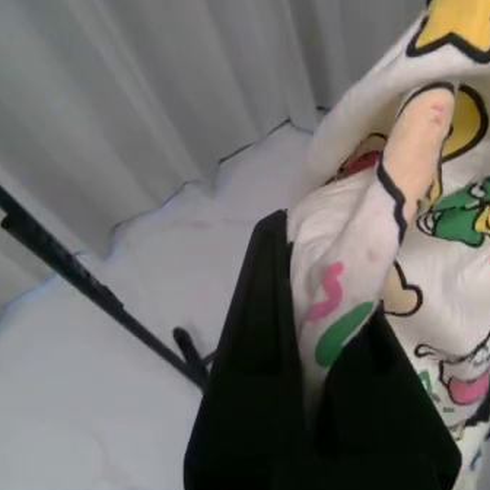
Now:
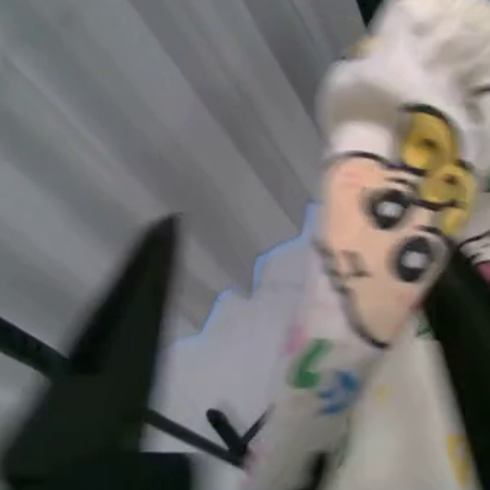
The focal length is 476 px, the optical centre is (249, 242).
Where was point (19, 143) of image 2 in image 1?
[46, 26]
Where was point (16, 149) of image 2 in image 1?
[42, 31]
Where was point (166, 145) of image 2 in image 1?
[190, 63]
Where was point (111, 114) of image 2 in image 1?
[144, 18]
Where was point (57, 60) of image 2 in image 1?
out of view
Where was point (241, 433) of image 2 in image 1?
[202, 354]
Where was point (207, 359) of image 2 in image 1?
[183, 280]
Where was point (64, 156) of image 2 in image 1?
[88, 50]
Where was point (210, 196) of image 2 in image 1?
[219, 124]
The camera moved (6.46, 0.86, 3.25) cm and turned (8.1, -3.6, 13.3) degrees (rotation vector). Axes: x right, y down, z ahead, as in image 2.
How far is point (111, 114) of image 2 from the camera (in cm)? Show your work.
In image 1: (144, 18)
Lens distortion: small
With the camera's turn undone = (144, 18) rotated by (-8.1, 3.6, -13.3) degrees = (141, 122)
Shift in x = 141 - 111 = 30 px
Pixels from centre = 141 - 249 = -108 px
Depth = (focal length * move right - pixels from centre * move ahead) / shift = (476 * 6.46 - (-108) * 3.25) / 30 = (3074.96 - (-351)) / 30 = 3425.96 / 30 = 114.2 cm
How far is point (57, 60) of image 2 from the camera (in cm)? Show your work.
In image 1: out of view, so can't triangulate
Estimated depth ≈ 101.8 cm
